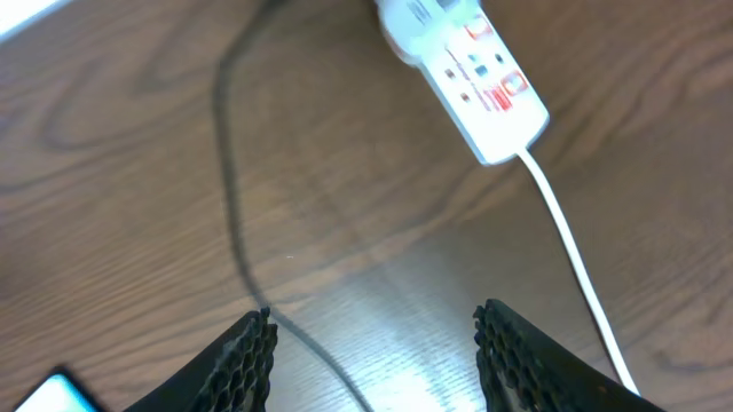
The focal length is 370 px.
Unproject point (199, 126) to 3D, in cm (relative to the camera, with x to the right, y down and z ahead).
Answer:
(-14.8, -7.0, 33.6)

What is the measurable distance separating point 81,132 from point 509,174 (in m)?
0.39

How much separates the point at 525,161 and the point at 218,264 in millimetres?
283

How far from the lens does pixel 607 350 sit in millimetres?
319

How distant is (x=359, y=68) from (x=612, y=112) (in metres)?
0.22

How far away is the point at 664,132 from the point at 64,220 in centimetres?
54.3

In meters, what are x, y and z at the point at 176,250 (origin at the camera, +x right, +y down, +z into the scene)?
(-0.170, 0.042, 0.339)

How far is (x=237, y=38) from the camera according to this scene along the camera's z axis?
0.33 metres

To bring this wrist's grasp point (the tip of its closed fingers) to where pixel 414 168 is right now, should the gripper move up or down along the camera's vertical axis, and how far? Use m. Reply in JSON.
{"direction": "up", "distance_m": 0.066}

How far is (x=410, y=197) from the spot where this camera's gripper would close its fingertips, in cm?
23.9

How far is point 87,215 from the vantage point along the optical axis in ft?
1.13

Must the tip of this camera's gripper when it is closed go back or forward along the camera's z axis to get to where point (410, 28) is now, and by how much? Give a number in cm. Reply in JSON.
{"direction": "forward", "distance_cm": 17.2}

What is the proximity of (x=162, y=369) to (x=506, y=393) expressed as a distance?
365 millimetres

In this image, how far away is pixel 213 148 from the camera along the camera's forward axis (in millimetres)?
336

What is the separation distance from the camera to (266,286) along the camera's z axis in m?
0.34

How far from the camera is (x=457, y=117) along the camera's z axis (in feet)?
0.99

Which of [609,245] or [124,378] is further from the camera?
[124,378]

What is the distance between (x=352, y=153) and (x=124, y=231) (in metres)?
0.22

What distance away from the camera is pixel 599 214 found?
0.32 metres

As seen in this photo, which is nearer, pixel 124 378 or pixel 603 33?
pixel 603 33

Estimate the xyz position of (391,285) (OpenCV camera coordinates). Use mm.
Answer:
(25, 72, 329)

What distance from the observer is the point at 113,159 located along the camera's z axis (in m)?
0.34

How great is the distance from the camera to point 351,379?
33.2 cm

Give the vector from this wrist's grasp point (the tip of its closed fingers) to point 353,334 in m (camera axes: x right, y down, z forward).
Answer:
(-0.008, 0.082, 0.236)
